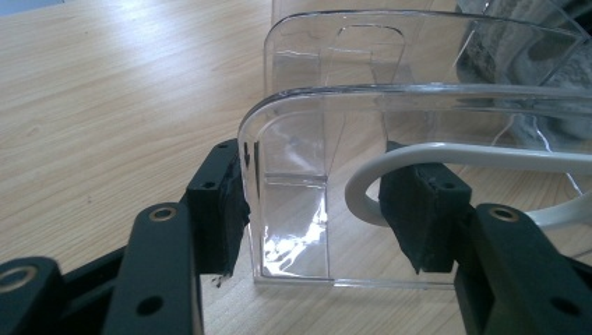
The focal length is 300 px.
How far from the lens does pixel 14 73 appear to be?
0.279 metres

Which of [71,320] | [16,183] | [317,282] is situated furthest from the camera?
[16,183]

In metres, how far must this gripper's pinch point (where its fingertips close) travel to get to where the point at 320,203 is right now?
0.107

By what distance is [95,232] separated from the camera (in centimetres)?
19.4

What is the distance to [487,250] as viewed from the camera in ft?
0.208

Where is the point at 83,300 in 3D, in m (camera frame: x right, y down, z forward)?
(-0.045, 0.028, 0.064)

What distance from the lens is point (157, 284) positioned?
0.055 m

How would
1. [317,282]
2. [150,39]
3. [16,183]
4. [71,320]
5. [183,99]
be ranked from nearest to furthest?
[71,320]
[317,282]
[16,183]
[183,99]
[150,39]

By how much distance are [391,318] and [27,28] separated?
0.439m

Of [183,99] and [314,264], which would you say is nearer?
[314,264]

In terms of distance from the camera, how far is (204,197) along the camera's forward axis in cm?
7.8

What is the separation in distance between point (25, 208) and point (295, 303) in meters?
0.189

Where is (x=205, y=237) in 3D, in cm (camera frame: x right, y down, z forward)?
(-2.4, 1.9, 8.1)

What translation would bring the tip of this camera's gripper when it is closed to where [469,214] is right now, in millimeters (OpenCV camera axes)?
(34, 10, -35)

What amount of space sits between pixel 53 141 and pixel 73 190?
5.5cm

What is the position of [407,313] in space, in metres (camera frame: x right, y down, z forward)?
(0.065, 0.085, 0.177)

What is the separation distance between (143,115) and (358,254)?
0.207 metres

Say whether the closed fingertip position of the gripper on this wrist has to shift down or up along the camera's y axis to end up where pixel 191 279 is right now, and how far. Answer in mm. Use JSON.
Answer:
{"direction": "down", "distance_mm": 19}

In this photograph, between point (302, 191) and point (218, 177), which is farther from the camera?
point (302, 191)

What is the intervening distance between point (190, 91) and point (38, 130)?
123 millimetres

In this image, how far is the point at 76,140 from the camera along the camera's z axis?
0.237 metres

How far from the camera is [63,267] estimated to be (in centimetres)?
18.0

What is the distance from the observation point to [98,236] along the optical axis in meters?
0.193

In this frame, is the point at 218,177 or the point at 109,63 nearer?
the point at 218,177

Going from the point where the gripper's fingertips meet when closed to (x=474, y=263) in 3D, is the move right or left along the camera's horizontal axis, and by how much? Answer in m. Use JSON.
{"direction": "right", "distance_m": 0.033}

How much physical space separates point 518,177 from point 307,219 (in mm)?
176

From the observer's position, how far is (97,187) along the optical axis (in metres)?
0.213
